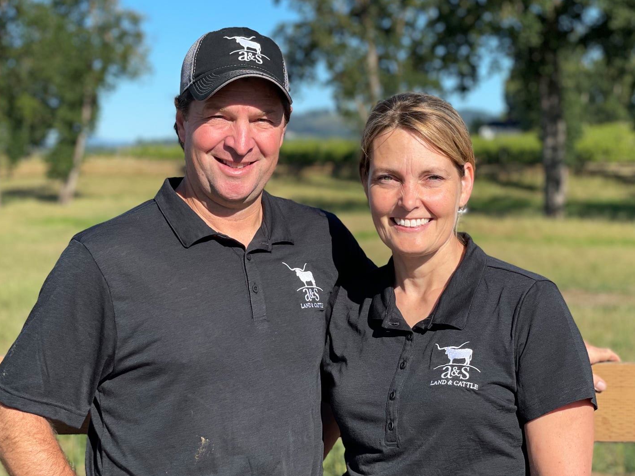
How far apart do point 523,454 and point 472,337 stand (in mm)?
348

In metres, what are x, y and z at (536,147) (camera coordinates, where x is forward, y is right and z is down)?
(54.30, 13.64, -5.65)

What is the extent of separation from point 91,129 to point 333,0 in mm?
14404

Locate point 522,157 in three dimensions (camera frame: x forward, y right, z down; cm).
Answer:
(5359, 1255, -497)

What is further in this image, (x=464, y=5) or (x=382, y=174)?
(x=464, y=5)

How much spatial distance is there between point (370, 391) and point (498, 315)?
0.42 metres

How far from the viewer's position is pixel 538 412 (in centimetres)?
229

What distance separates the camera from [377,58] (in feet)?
147

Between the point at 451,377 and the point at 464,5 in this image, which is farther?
the point at 464,5

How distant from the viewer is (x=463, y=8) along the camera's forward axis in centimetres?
3035

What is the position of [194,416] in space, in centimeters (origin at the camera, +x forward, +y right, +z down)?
(241, -34, 50)

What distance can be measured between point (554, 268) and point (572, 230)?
7751 mm

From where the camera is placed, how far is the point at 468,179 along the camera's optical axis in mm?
2635

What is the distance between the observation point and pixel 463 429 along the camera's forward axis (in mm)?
2366

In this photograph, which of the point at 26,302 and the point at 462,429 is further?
the point at 26,302

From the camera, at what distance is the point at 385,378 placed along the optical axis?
8.07 feet

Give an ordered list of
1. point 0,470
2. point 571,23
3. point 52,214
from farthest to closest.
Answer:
1. point 52,214
2. point 571,23
3. point 0,470

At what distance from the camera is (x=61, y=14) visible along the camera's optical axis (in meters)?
43.4

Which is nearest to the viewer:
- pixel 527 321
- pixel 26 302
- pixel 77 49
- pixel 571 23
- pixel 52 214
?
pixel 527 321

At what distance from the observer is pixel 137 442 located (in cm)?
240

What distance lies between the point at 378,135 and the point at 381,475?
966mm

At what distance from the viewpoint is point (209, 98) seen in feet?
8.75

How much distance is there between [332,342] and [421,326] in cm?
32
